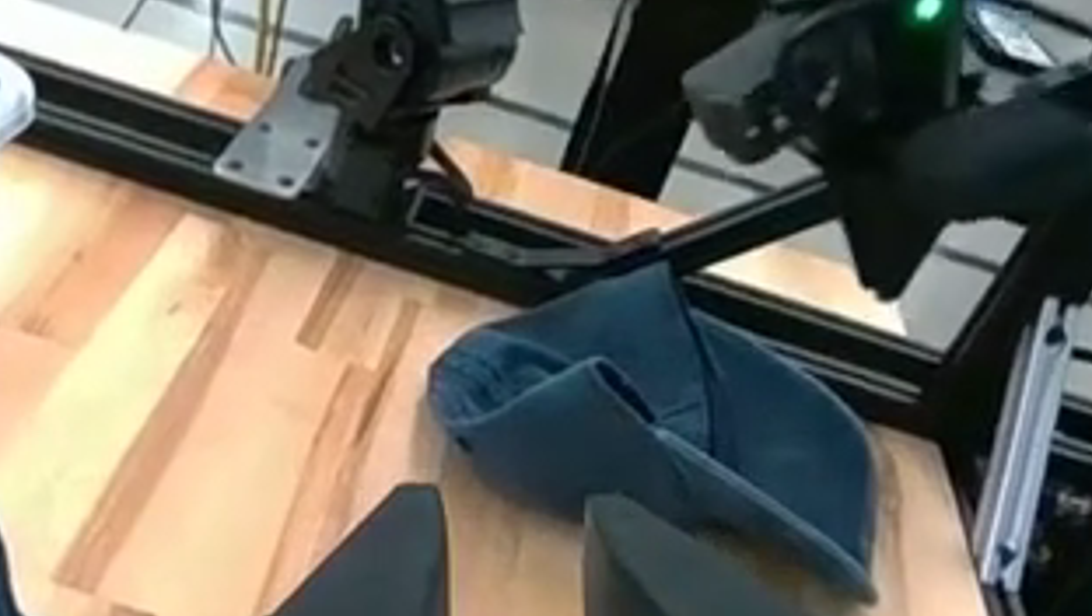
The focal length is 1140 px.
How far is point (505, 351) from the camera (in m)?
0.57
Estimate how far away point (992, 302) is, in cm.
60.8
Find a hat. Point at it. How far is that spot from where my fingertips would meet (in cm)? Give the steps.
Where the fingertips would meet: pixel (531, 542), depth ~ 11.0 cm
Hat: pixel (607, 397), depth ~ 46.0 cm
Forward = object depth - fingertip depth = 46.0 - 11.0 = 35.0 cm
Right of the fingertips ~ 6.3 cm
Down from the fingertips ~ 0.3 cm
Straight-line distance = sqrt(forward**2 + right**2 + down**2) = sqrt(35.0**2 + 6.3**2 + 0.3**2) = 35.6 cm
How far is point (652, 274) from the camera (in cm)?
59.3
